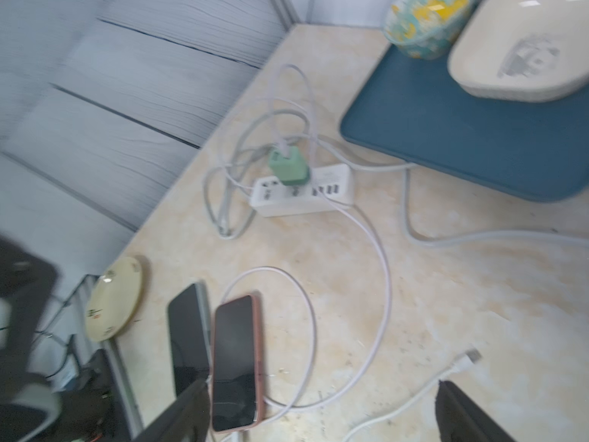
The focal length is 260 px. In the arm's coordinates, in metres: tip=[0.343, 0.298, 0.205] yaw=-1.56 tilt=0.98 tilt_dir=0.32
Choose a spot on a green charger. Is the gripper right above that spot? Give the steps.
Green charger: at (289, 170)
Where the gripper would land: (406, 375)
Error right in the picture ≈ -0.108 m
Error up in the picture ≈ 0.220 m
Picture right, in the arm's axes = (cos(yaw), sin(yaw)) = (cos(-1.56), sin(-1.56)) = (0.011, -1.000)
Picture up, in the arm's axes = (-sin(yaw), cos(yaw)) = (1.000, 0.011)
Move = error right × picture right + error up × picture up = -0.108 × (0.011, -1.000) + 0.220 × (1.000, 0.011) = (0.219, 0.110) m
Target = tip + move = (0.343, 0.298) + (0.219, 0.110) = (0.562, 0.408) m
Distance to move = √(0.219² + 0.110²) = 0.245 m
Lined up (within 0.02 m)? 0.245 ≥ 0.02, so no
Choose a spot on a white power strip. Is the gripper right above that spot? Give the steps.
White power strip: at (304, 190)
Where the gripper would land: (406, 375)
Error right in the picture ≈ -0.105 m
Error up in the picture ≈ 0.211 m
Picture right, in the arm's axes = (cos(yaw), sin(yaw)) = (cos(-1.56), sin(-1.56)) = (0.011, -1.000)
Picture up, in the arm's axes = (-sin(yaw), cos(yaw)) = (1.000, 0.011)
Move = error right × picture right + error up × picture up = -0.105 × (0.011, -1.000) + 0.211 × (1.000, 0.011) = (0.210, 0.107) m
Target = tip + move = (0.343, 0.298) + (0.210, 0.107) = (0.553, 0.405) m
Distance to move = √(0.210² + 0.107²) = 0.236 m
Lined up (within 0.02 m)? 0.236 ≥ 0.02, so no
